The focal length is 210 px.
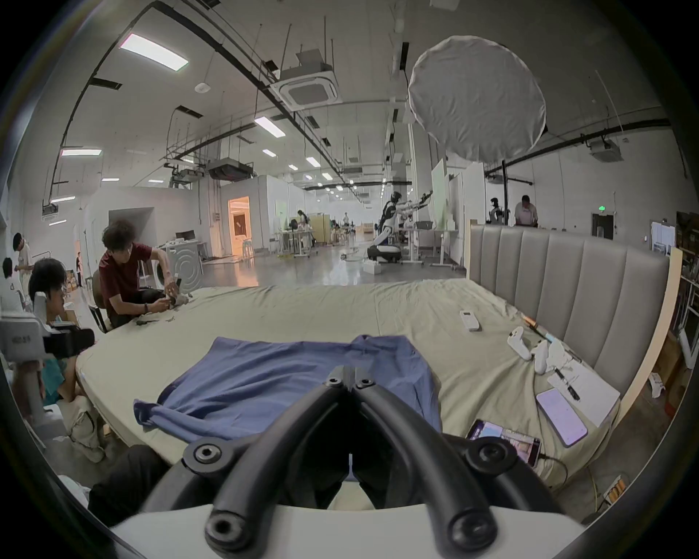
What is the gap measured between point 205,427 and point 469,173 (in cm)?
372.1

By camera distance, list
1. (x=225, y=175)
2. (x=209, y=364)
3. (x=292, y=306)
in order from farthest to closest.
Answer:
(x=225, y=175)
(x=292, y=306)
(x=209, y=364)

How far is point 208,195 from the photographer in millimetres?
6116

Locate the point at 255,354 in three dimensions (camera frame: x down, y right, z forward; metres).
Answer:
(0.222, -0.281, 0.550)

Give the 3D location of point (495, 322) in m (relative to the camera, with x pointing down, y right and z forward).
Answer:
(0.159, 0.534, 0.627)

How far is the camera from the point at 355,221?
7.24 meters

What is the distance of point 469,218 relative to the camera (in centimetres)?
289.0

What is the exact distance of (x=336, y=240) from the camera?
23.635 ft

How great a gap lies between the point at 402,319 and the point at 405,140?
751.1cm

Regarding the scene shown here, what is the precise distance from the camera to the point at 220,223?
6786 mm

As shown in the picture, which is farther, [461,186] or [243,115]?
[243,115]

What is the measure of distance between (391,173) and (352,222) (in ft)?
7.71

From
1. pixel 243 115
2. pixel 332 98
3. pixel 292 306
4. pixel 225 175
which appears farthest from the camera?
pixel 225 175

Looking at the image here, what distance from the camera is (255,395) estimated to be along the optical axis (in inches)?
15.41

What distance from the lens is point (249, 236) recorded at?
6.96 m

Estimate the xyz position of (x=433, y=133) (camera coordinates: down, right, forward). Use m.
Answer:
(-0.959, 0.552, 1.065)

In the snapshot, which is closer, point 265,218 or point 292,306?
point 292,306

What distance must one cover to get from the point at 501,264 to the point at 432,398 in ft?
2.49

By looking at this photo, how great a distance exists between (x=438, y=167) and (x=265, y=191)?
5.71m

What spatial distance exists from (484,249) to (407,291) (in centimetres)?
48.3

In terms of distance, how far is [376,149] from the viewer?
6.92m

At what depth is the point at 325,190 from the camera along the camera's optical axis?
7.15 metres

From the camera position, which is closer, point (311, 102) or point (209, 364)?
point (209, 364)
